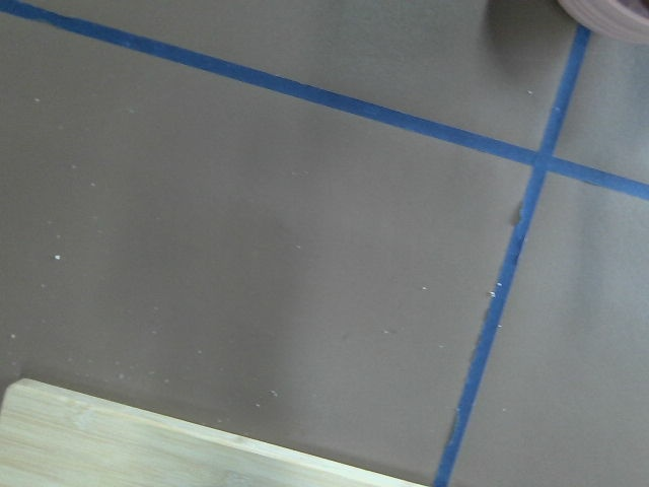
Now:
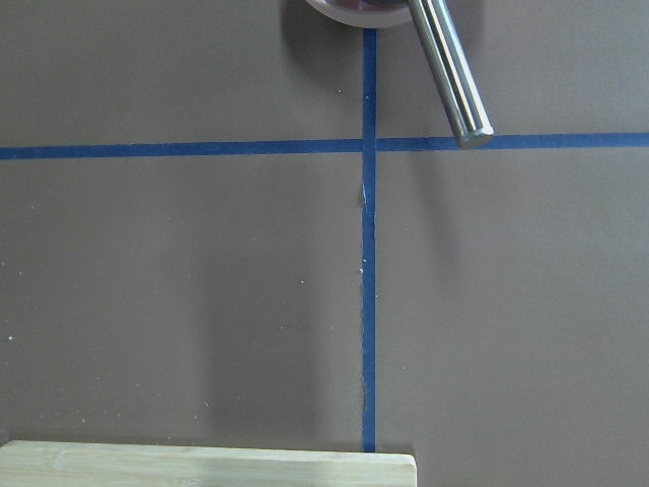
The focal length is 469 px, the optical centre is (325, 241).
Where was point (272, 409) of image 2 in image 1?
[348, 418]
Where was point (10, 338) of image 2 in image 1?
[57, 257]
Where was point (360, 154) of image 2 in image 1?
[530, 168]
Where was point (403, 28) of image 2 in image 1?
[619, 46]
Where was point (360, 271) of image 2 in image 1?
[491, 294]
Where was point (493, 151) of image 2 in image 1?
out of view
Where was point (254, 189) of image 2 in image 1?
[401, 170]
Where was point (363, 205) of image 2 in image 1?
[516, 224]
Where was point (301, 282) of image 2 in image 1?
[423, 289]
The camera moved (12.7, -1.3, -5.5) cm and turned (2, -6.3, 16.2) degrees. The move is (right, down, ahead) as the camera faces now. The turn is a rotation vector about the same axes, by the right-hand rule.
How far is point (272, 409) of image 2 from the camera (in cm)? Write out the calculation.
Same point in image 1: (348, 418)
Lens distortion: small
Corrected for the turn = (348, 418) rotated by (-2, 6.3, -16.2) degrees = (453, 419)
Parallax in x = 453 − 272 = 181 px
Pixels from centre = 453 − 325 = 128 px
Depth = (focal length × move right − pixels from centre × move ahead) ÷ parallax = (469 × 12.7 − 128 × (-5.5)) ÷ 181 = (5956.3 − (-704)) ÷ 181 = 6660.3 ÷ 181 = 36.8 cm
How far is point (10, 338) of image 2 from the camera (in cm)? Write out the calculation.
Same point in image 1: (57, 257)
Lens distortion: small
Corrected for the turn = (57, 257) rotated by (-2, 6.3, -16.2) degrees = (136, 336)
Parallax in x = 136 − 10 = 126 px
Pixels from centre = 136 − 325 = -189 px
Depth = (focal length × move right − pixels from centre × move ahead) ÷ parallax = (469 × 12.7 − (-189) × (-5.5)) ÷ 126 = (5956.3 − 1039.5) ÷ 126 = 4916.8 ÷ 126 = 39.0 cm
